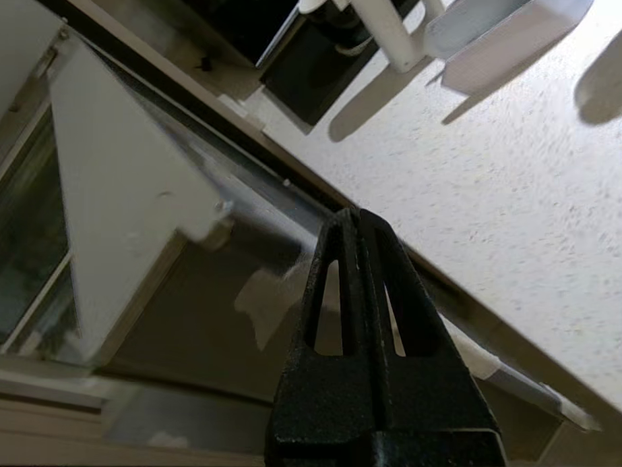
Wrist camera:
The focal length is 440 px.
Operator: what's the real distance the spot at pixel 552,224 to the spot at pixel 533,130
Use cm.
Robot: I get 10.6 cm.
Operator: what depth is the spot at pixel 552,224 at
Use cm.
Robot: It's 37.0 cm away.
Operator: What's the depth to the spot at pixel 573,92? Use cm.
Robot: It's roughly 40.9 cm from the lens.
